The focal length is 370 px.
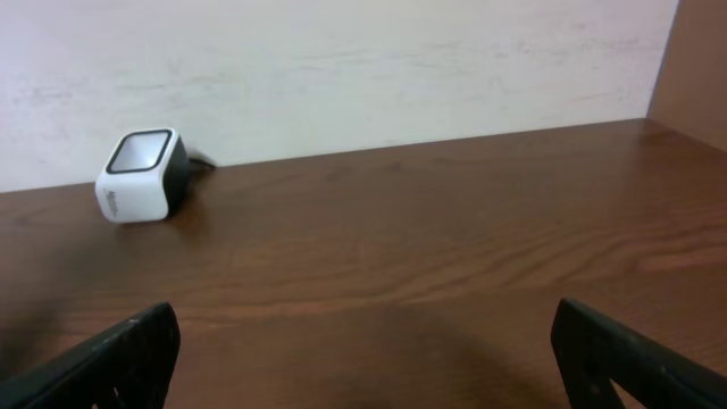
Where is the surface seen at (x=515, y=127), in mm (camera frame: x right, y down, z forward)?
(251, -122, 595)

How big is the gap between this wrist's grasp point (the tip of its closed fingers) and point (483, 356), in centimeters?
20.5

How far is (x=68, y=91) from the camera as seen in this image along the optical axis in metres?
0.528

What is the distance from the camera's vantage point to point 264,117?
1.852 ft

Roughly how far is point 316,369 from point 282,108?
0.403m

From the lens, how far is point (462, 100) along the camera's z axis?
56.8cm

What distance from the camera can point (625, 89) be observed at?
0.573 metres

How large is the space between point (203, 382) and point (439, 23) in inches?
19.88

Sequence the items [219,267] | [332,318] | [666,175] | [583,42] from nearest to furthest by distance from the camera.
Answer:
[332,318] < [219,267] < [666,175] < [583,42]

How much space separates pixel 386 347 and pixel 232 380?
11.6 cm

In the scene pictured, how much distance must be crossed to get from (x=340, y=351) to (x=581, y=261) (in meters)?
0.232

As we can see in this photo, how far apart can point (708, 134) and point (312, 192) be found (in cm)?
55.0

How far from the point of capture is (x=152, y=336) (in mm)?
85

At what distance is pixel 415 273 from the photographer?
0.344 meters

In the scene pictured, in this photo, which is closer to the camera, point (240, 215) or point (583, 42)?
point (240, 215)

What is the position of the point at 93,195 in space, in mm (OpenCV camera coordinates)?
(-407, -11, 558)

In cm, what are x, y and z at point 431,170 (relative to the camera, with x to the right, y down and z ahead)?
(9.9, -4.5, 51.8)

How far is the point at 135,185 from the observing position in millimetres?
448

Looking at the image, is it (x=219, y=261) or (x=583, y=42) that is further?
(x=583, y=42)

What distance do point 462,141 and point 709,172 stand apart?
0.305 meters

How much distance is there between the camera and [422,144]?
1.962 feet

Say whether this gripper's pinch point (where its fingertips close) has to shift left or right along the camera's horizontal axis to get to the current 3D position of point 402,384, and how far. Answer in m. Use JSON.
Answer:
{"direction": "right", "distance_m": 0.029}

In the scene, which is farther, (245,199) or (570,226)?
(245,199)

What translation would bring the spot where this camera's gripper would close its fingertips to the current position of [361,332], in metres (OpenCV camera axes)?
(0.001, 0.068, 0.197)

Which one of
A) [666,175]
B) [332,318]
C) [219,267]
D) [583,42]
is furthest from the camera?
[583,42]

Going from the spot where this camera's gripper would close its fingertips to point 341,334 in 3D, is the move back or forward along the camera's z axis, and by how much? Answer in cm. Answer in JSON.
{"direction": "forward", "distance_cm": 19.8}

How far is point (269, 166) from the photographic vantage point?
1.915 ft
